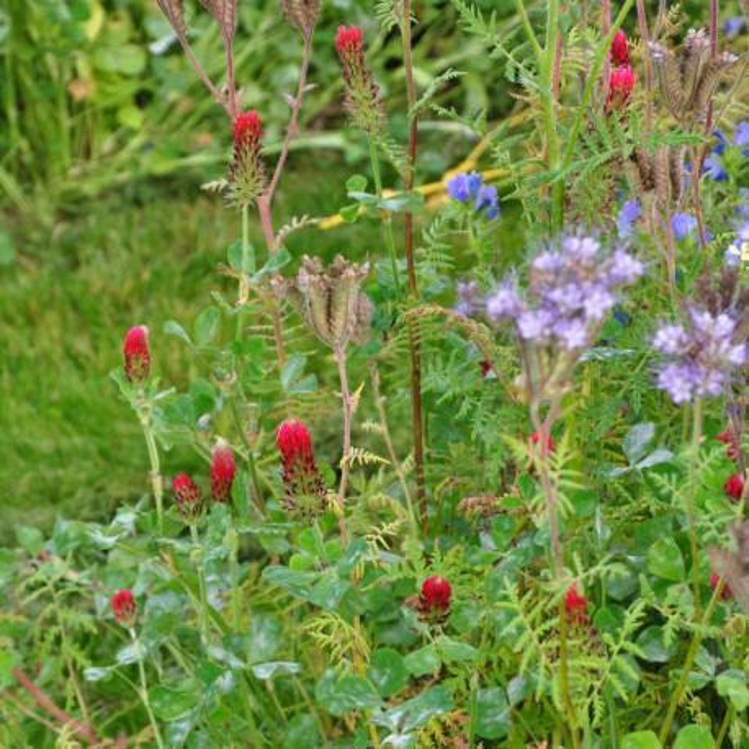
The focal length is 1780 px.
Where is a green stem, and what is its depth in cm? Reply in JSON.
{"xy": [692, 504], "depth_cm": 64.6}
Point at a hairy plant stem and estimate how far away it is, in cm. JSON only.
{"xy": [239, 337], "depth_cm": 77.0}
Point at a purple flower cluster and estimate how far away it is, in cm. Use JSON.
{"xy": [565, 293], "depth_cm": 55.7}
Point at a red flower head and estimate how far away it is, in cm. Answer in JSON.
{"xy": [358, 82], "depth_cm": 73.2}
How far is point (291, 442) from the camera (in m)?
0.686
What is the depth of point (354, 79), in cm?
73.1
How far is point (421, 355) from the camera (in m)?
0.817
